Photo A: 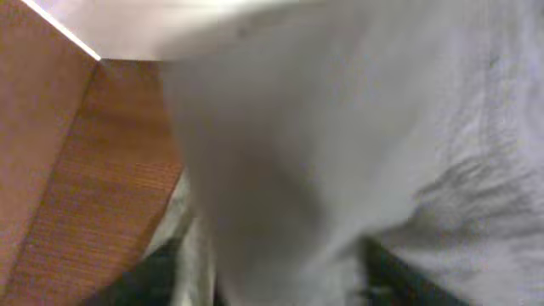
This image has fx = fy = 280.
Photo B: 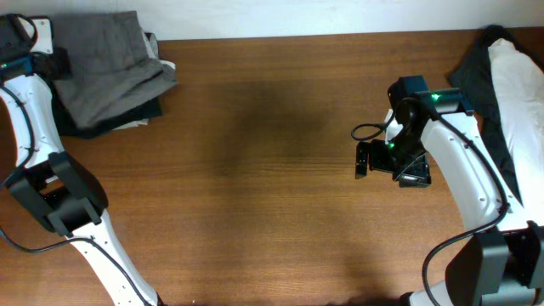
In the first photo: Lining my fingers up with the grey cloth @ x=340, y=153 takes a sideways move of 2.6 inches right.
